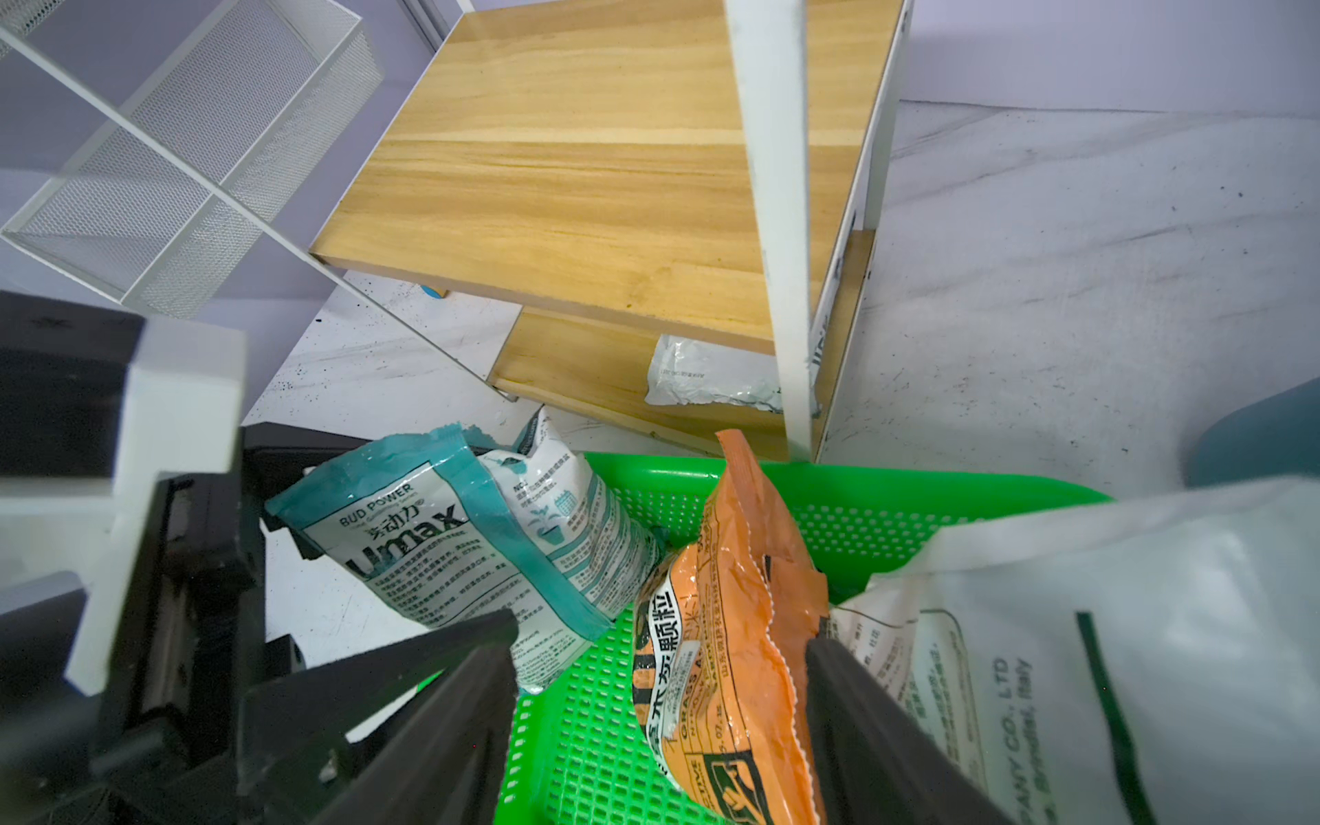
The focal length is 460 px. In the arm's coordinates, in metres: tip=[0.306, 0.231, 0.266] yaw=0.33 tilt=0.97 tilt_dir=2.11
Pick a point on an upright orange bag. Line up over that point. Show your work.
Upright orange bag: at (729, 642)
Where the gripper would land: (727, 665)
Offset right in the image ≈ 0.002 m
Offset up in the image ≈ 0.008 m
Image right, in the arm's axes = (cos(yaw), sin(yaw)) = (cos(0.33), sin(0.33)) = (0.946, 0.324)
Image up, in the arm's axes = (-sin(yaw), cos(yaw)) = (-0.324, 0.946)
Move = offset right × image right + offset up × image up = 0.002 × (0.946, 0.324) + 0.008 × (-0.324, 0.946) = (-0.001, 0.008) m
Target = tip + move = (0.306, 0.231) + (-0.001, 0.008) = (0.305, 0.239) m
Length of the move = √((-0.001)² + 0.008²) = 0.008 m
Already lined up (within 0.02 m)? 0.008 < 0.02, so yes
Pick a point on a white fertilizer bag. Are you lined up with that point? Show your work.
White fertilizer bag: at (708, 374)
Where the gripper would land: (727, 665)
Offset right in the image ≈ -0.014 m
Offset up in the image ≈ 0.168 m
Image right, in the arm's axes = (cos(yaw), sin(yaw)) = (cos(0.33), sin(0.33)) = (0.946, 0.324)
Image up, in the arm's axes = (-sin(yaw), cos(yaw)) = (-0.324, 0.946)
Move = offset right × image right + offset up × image up = -0.014 × (0.946, 0.324) + 0.168 × (-0.324, 0.946) = (-0.068, 0.154) m
Target = tip + move = (0.306, 0.231) + (-0.068, 0.154) = (0.238, 0.385) m
Length of the move = √((-0.068)² + 0.154²) = 0.168 m
Lined up (within 0.02 m)? 0.168 ≥ 0.02, so no
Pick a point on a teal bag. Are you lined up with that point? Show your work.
Teal bag: at (465, 543)
Where the gripper would land: (727, 665)
Offset right in the image ≈ -0.119 m
Offset up in the image ≈ 0.047 m
Image right, in the arm's axes = (cos(yaw), sin(yaw)) = (cos(0.33), sin(0.33)) = (0.946, 0.324)
Image up, in the arm's axes = (-sin(yaw), cos(yaw)) = (-0.324, 0.946)
Move = offset right × image right + offset up × image up = -0.119 × (0.946, 0.324) + 0.047 × (-0.324, 0.946) = (-0.128, 0.006) m
Target = tip + move = (0.306, 0.231) + (-0.128, 0.006) = (0.178, 0.237) m
Length of the move = √((-0.128)² + 0.006²) = 0.128 m
Lined up (within 0.02 m)? 0.128 ≥ 0.02, so no
